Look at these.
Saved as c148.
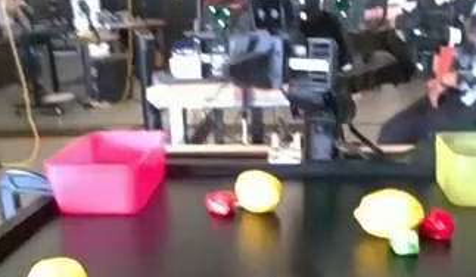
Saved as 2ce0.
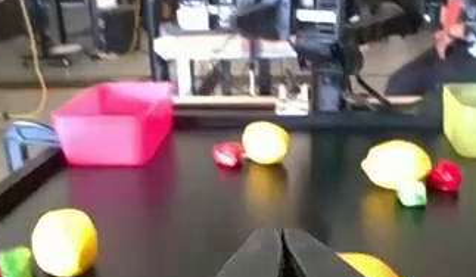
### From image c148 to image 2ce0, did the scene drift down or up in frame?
up

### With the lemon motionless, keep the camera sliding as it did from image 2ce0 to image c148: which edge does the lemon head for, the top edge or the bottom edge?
the bottom edge

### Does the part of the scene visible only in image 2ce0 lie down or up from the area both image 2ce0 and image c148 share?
down

